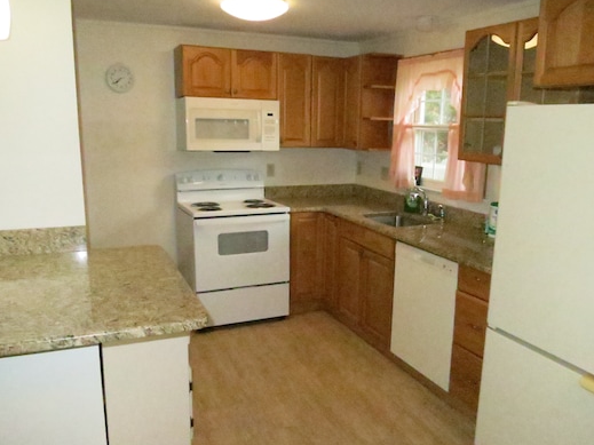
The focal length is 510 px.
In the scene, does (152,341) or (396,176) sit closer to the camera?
(152,341)

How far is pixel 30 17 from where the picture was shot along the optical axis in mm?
2304

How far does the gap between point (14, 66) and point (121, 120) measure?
1.77 meters

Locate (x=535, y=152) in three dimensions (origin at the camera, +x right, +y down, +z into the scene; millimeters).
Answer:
(923, -271, 1934)

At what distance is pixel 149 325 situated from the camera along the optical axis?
1676 millimetres

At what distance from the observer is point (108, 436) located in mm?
2169

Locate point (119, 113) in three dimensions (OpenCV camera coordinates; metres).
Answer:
(-1.39, -0.85, 4.07)

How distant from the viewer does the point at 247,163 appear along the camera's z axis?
448 centimetres

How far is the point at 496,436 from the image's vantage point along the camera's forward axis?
7.23 ft

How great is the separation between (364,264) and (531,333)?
168cm

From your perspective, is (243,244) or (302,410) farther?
(243,244)

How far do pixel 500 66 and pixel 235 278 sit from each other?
2316 mm

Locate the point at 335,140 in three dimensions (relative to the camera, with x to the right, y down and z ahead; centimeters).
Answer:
(34, -72, 444)

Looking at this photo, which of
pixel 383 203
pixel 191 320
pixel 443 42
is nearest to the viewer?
pixel 191 320

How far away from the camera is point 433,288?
2.84 metres

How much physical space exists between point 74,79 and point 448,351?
2340 mm

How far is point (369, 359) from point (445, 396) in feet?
2.23

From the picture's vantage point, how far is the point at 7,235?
95.5 inches

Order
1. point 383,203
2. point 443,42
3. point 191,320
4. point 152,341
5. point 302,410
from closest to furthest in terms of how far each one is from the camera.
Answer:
point 191,320
point 152,341
point 302,410
point 443,42
point 383,203

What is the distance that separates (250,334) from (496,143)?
86.6 inches

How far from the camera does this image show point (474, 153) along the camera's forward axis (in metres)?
2.96

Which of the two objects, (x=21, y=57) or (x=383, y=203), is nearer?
(x=21, y=57)

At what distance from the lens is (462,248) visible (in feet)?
9.06
